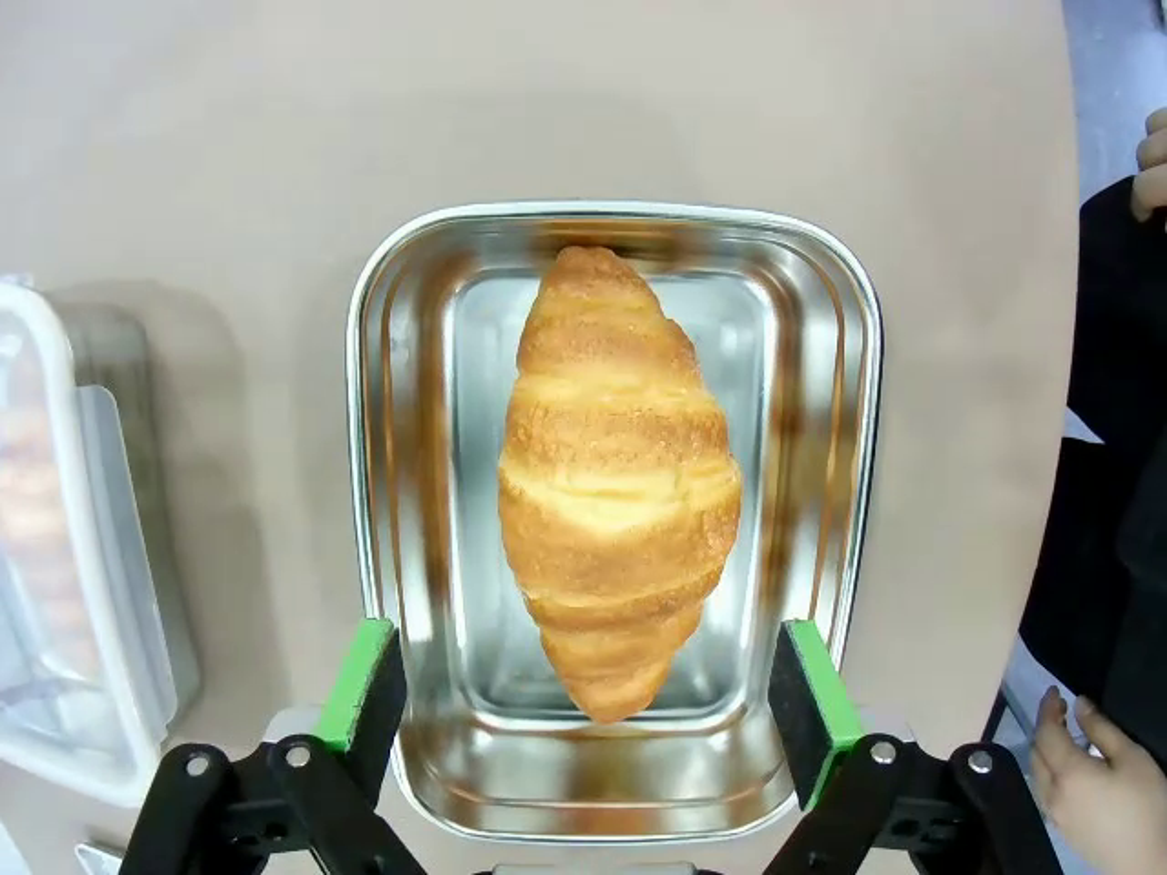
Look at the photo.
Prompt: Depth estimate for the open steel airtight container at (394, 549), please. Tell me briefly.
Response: Roughly 6.7 in.

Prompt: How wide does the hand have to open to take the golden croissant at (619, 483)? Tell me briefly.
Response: Looks like 2.5 in.

